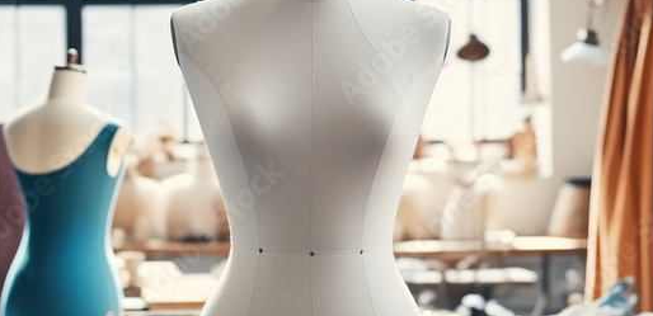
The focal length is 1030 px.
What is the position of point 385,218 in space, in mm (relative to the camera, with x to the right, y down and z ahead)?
(92, 95, 1620)

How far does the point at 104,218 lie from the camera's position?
2.48 meters

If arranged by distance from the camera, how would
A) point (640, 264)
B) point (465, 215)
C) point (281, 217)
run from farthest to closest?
point (465, 215) > point (640, 264) > point (281, 217)

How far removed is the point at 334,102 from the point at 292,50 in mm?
106

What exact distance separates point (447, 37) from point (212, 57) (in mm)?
378

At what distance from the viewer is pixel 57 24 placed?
5.76 meters

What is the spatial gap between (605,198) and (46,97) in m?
1.95

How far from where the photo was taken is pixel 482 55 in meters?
4.88

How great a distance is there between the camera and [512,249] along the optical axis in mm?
4986

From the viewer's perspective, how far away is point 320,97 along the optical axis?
1.56 m

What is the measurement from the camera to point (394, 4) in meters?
1.65

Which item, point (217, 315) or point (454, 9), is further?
point (454, 9)

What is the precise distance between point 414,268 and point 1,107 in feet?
8.47

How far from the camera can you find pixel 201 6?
1.64m

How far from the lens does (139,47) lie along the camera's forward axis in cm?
576

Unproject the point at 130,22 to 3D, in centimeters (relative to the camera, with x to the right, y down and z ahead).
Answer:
(-110, -76, 576)

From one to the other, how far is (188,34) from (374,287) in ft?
1.60

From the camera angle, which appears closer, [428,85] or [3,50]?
[428,85]

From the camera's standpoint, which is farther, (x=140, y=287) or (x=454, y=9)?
(x=454, y=9)

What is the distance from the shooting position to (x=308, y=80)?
5.13ft

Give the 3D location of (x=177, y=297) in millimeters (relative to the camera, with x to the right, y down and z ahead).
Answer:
(-514, 481, 3581)

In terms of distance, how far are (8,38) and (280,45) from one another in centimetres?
451

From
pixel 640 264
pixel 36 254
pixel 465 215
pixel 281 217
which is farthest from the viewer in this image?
pixel 465 215
